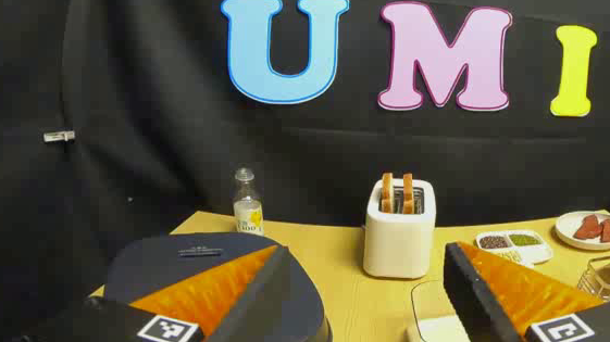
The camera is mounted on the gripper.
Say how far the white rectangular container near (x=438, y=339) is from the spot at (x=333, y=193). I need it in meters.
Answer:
Approx. 0.525 m
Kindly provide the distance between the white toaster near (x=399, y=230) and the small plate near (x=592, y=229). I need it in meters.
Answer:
Approx. 0.541 m
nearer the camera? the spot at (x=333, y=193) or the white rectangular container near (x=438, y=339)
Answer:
The white rectangular container near (x=438, y=339)
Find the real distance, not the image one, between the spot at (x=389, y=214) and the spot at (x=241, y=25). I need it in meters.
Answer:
Approx. 0.621 m
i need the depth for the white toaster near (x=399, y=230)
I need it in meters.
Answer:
Approx. 0.582 m
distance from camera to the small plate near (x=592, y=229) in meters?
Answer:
Approx. 0.643 m
